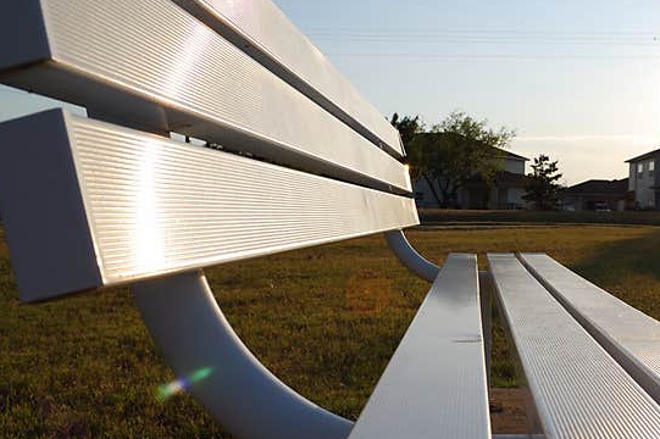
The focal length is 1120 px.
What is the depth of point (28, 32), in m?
1.82
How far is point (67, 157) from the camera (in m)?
1.82
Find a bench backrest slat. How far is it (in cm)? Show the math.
Position in the image: (155, 205)
Edges: (1, 198), (415, 216)
Size in the image = sqrt((415 - 1)**2 + (216 - 198)**2) = 414 px
Real size ~ 74.3 cm
Distance = focal length * real size / size in the image = 1120 * 74.3 / 414 = 201.0 cm
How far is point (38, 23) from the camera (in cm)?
182.3
